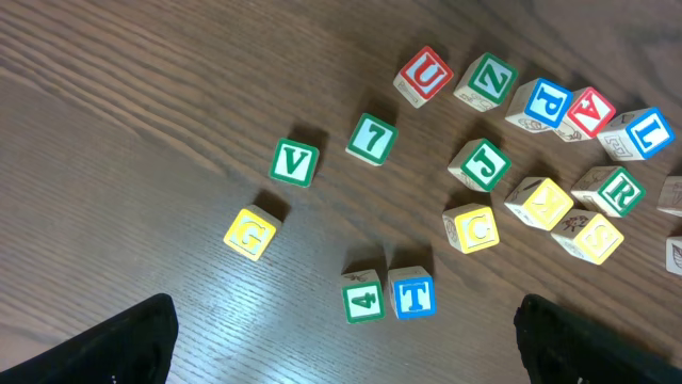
In this picture, the B-sided cube located at (480, 165) is left of the gripper or right?
right
After a 3 inches push forward along its pointing axis, is the end effector still shy of the B-sided cube located at (480, 165)? (Y/N)
Y.
is the yellow cube located at (254, 227) left of the jaws
(Y/N)
Y.
